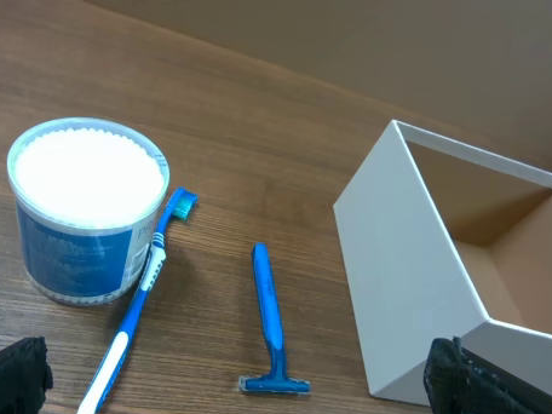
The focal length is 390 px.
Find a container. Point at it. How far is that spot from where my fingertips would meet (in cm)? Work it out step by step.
Where the fingertips would meet: pixel (235, 358), depth ≈ 9.5 cm
Container: pixel (84, 260), depth ≈ 20.1 cm
Ahead = object depth - fingertip depth = 20.1 - 9.5 = 10.6 cm
Right of the fingertips ≈ -7.9 cm
Down from the fingertips ≈ -1.2 cm
Total distance = √(ahead² + right² + down²) = √(10.6² + (-7.9)² + (-1.2)²) = 13.3 cm
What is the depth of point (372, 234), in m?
0.304
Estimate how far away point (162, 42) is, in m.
0.511
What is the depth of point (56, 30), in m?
0.445
